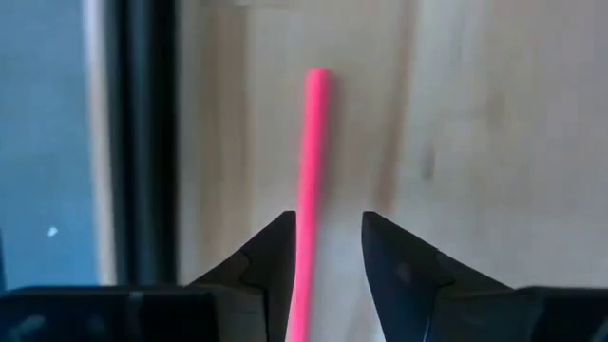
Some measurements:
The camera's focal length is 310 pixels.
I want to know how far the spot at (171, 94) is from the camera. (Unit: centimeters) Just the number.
13.3
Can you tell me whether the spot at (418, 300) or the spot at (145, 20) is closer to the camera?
spot at (418, 300)
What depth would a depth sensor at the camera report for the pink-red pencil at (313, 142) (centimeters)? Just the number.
12.7
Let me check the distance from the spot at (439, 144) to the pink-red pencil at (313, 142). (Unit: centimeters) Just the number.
4.9
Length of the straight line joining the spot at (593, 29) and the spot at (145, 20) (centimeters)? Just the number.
16.5
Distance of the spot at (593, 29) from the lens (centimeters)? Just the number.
10.5
